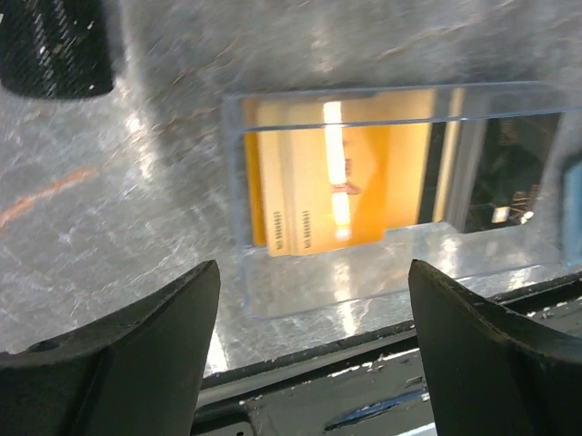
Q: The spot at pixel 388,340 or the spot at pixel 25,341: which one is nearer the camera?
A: spot at pixel 25,341
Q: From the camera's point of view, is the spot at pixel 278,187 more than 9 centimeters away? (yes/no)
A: yes
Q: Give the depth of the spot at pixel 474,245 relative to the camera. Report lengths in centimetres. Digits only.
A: 28.5
